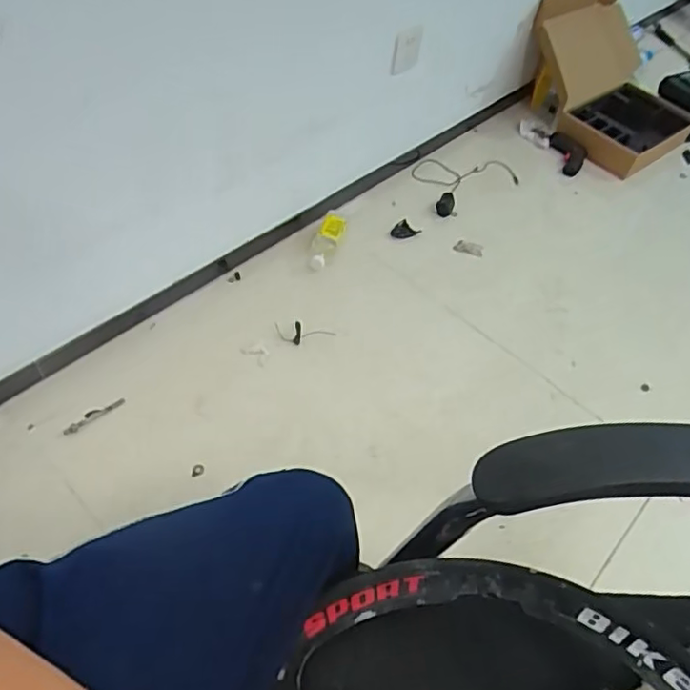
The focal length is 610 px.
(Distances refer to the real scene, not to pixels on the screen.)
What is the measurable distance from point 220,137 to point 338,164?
47.9cm

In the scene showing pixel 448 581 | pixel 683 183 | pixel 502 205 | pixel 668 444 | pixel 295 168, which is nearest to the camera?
pixel 668 444

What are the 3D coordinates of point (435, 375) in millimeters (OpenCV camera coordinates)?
(178, 61, 1196)

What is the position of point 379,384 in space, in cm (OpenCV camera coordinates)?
(6.7, 7.7, 117.4)

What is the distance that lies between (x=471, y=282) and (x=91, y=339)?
2.654ft

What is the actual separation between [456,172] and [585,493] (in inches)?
55.04

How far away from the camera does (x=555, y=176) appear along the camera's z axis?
167.5 centimetres

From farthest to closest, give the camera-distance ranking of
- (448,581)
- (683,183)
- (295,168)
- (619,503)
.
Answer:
(683,183) → (295,168) → (619,503) → (448,581)

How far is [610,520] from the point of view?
1.04 meters

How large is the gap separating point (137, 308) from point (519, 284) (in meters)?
0.83

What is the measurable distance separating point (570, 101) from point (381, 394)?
1154mm

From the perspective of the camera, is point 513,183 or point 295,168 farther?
point 513,183

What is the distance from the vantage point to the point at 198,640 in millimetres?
401

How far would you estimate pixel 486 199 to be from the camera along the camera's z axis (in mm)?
1587

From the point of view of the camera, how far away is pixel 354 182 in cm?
150.8

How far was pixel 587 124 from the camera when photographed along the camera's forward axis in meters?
1.74

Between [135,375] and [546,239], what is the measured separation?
101.2 centimetres

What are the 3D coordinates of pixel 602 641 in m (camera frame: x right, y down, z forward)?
(0.171, 0.197, 0.401)

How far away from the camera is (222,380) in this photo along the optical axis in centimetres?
114.0

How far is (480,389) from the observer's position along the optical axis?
1167mm

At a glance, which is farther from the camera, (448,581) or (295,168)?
(295,168)

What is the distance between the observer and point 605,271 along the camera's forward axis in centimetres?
144.4

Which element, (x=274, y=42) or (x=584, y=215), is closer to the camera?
(x=274, y=42)
